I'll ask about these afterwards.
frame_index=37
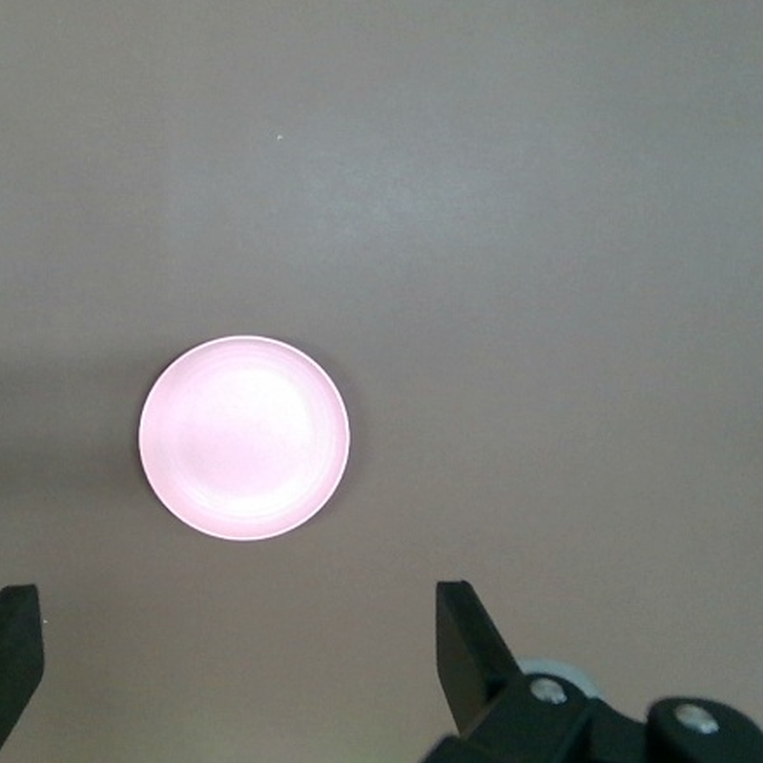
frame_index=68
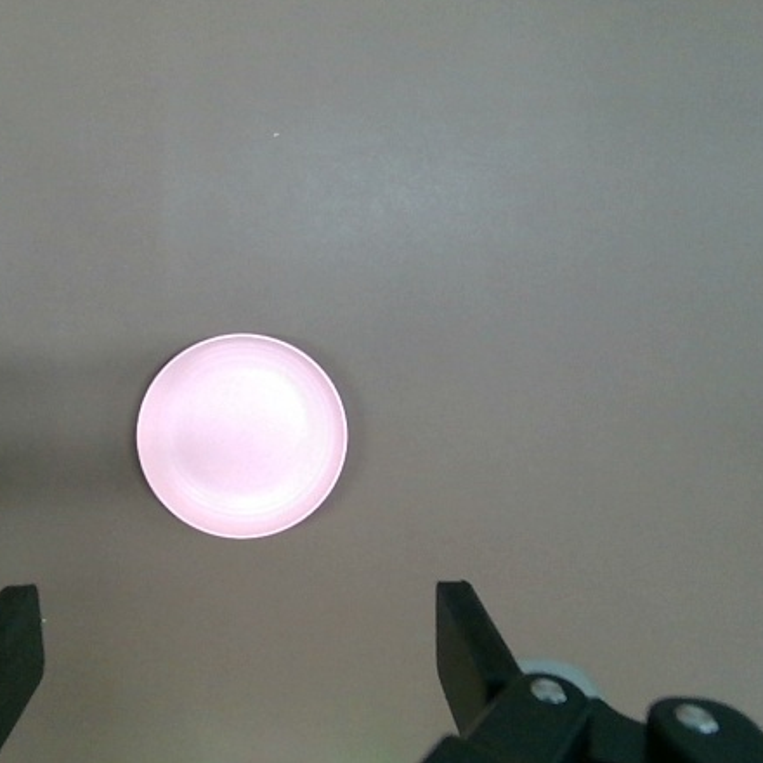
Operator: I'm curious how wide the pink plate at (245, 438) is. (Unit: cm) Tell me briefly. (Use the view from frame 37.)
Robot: Approximately 19.8 centimeters.
